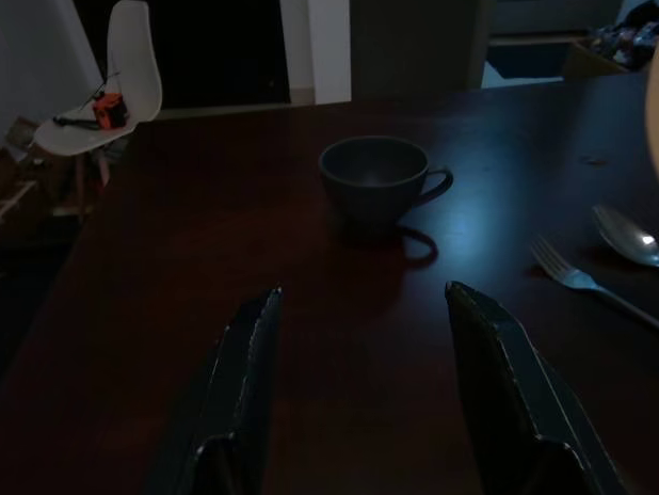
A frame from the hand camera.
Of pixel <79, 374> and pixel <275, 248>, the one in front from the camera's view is pixel <79, 374>.
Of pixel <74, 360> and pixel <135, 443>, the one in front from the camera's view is pixel <135, 443>.
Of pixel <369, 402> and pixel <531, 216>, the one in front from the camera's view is pixel <369, 402>.
